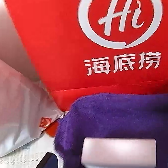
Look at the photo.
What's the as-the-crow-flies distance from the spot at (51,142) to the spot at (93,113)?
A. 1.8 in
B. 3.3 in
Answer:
B
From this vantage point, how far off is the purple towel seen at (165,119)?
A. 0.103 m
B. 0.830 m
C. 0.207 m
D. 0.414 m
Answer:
C
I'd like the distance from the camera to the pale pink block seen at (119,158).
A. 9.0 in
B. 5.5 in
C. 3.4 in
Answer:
B
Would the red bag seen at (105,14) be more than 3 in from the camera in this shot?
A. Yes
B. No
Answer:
A
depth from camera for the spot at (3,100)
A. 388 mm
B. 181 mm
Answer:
B
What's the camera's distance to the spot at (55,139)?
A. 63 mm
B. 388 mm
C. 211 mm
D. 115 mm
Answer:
C
